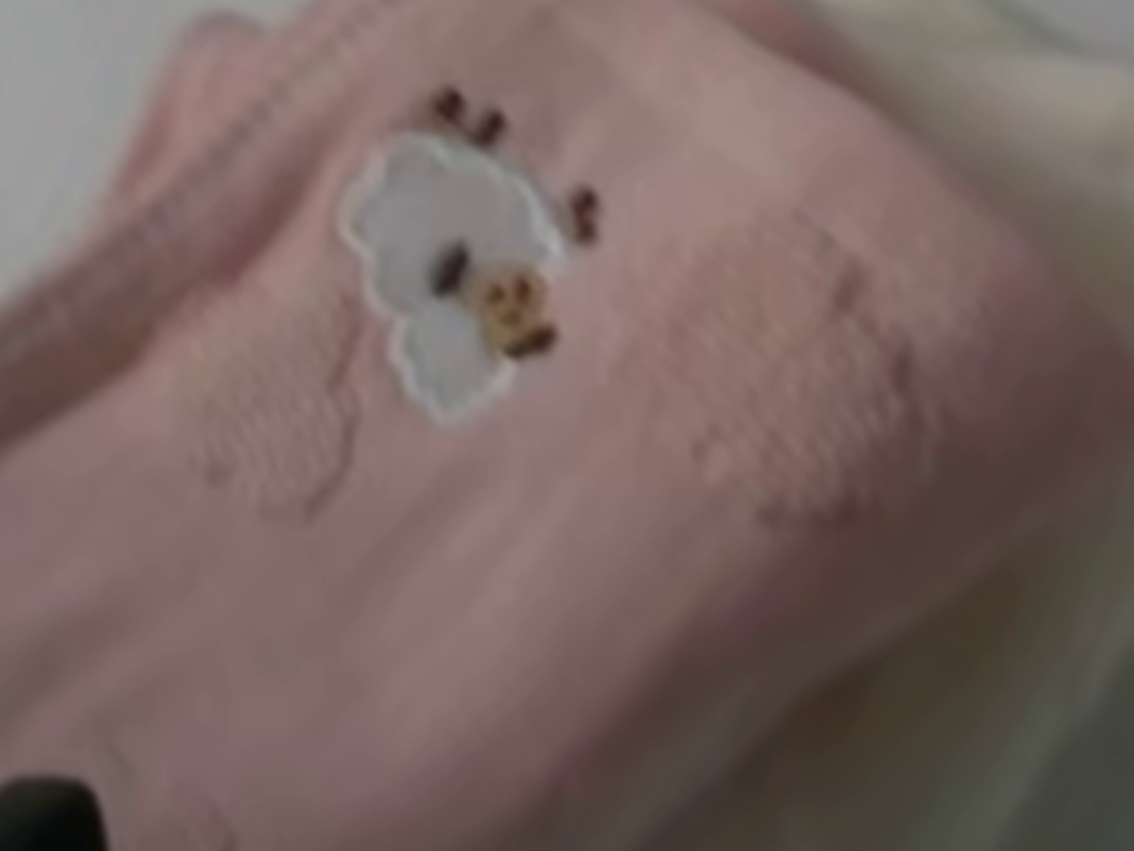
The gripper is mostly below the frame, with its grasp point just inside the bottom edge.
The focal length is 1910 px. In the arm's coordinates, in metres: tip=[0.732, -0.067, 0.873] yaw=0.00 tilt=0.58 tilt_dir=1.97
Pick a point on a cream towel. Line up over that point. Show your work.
Cream towel: at (1110, 524)
Where the gripper would land: (1105, 717)
Error right in the image ≈ 0.003 m
Error up in the image ≈ 0.027 m
Image right, in the arm's axes = (cos(yaw), sin(yaw)) = (cos(0.00), sin(0.00)) = (1.000, 0.000)
Image up, in the arm's axes = (-sin(yaw), cos(yaw)) = (0.000, 1.000)
Move = error right × image right + error up × image up = 0.003 × (1.000, 0.000) + 0.027 × (0.000, 1.000) = (0.003, 0.027) m
Target = tip + move = (0.732, -0.067) + (0.003, 0.027) = (0.735, -0.040) m
Distance to move = √(0.003² + 0.027²) = 0.027 m
Lined up before the move (within 0.02 m)? 0.027 ≥ 0.02, so no
